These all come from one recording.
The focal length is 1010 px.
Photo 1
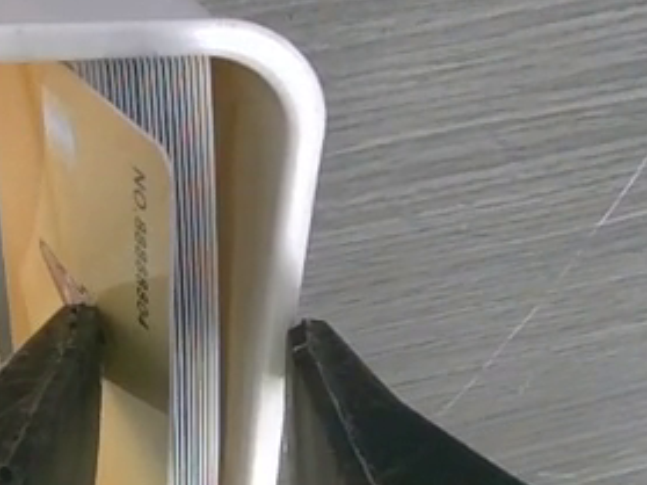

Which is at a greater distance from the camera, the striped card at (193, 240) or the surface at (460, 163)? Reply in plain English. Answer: Probably the surface at (460, 163).
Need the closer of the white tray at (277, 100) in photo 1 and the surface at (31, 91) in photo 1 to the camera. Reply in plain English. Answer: That's the white tray at (277, 100) in photo 1.
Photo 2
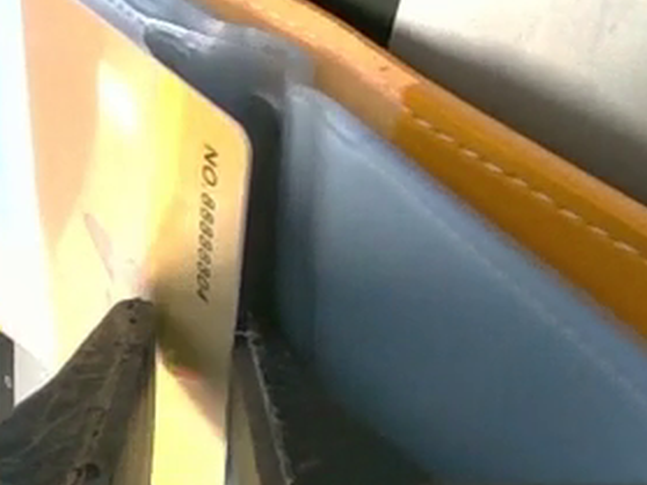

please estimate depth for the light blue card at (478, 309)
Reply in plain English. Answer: Roughly 103mm from the viewpoint.
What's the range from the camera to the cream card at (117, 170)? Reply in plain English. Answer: 141mm or so.
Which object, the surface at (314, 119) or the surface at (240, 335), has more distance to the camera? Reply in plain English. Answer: The surface at (240, 335), I'd say.
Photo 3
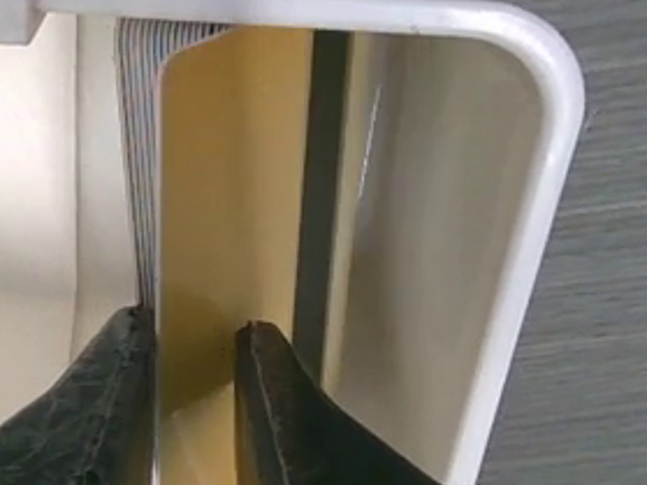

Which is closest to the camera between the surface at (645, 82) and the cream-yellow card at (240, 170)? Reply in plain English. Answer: The cream-yellow card at (240, 170) is nearer the lens.
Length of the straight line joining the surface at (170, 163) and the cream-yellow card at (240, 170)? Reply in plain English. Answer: My estimate is 12mm.
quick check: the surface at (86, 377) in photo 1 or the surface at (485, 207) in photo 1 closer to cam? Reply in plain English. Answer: The nearer one is the surface at (86, 377) in photo 1.
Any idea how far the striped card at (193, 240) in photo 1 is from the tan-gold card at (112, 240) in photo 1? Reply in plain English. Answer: Just about 12mm.
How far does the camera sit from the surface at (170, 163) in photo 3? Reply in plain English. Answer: 122mm, roughly.
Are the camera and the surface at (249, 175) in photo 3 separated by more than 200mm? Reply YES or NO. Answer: NO.
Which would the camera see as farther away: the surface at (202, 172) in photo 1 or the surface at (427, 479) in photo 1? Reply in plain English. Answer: Looks like the surface at (202, 172) in photo 1.
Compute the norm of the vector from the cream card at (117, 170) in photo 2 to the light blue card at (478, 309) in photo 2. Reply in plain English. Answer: Approximately 61mm.
